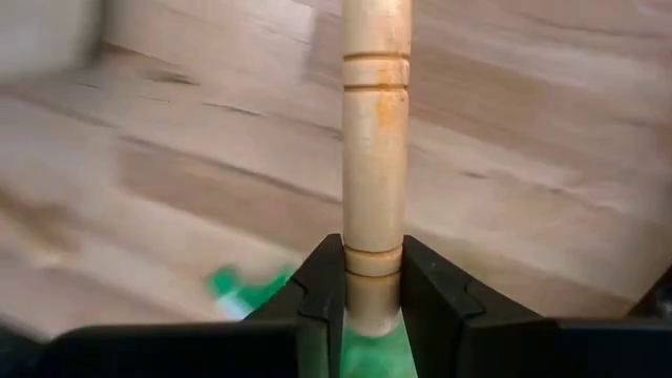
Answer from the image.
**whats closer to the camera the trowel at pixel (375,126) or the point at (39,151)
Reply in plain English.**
The trowel at pixel (375,126) is the nearer one.

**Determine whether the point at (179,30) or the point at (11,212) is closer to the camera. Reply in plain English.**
The point at (179,30) sits closer.

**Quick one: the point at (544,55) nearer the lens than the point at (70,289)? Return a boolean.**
true

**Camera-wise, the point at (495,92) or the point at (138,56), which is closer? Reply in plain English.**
Should be the point at (495,92).

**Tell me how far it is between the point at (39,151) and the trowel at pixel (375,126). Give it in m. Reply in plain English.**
I'd say 0.246 m.

